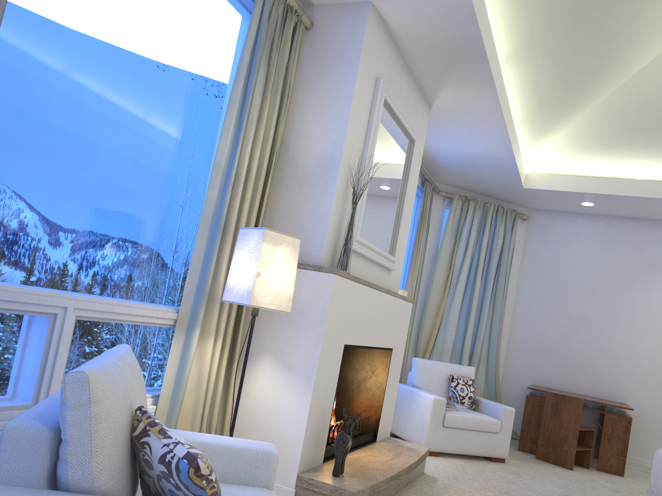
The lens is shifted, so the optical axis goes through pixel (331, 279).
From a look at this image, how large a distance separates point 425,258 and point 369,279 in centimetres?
261

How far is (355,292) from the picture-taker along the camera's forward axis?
9.72 ft

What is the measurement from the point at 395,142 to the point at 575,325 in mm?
3608

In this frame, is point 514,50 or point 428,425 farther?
point 428,425

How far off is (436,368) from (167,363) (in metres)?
3.00

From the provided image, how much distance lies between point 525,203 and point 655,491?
3686 millimetres

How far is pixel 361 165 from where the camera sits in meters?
3.05

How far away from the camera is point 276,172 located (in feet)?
9.69

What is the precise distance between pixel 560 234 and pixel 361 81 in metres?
4.08

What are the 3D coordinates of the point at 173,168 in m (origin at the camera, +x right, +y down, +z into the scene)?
(-0.66, -0.46, 2.41)

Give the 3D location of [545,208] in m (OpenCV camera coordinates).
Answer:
(2.34, -0.76, 6.25)

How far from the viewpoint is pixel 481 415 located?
460 centimetres

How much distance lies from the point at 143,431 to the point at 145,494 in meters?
0.19

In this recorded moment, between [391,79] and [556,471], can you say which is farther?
[556,471]

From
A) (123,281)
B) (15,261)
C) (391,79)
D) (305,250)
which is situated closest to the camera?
(15,261)

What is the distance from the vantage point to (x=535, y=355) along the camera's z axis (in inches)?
242

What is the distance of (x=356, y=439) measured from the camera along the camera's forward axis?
132 inches

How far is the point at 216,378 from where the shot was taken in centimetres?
263

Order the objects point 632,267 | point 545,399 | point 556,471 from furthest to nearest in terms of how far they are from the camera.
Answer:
point 632,267 > point 545,399 > point 556,471

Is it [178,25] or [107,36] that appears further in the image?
[178,25]

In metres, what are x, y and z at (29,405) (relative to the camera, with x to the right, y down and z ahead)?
(-0.98, 0.41, 1.86)

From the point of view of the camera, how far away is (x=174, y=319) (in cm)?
245

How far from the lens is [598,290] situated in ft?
19.7
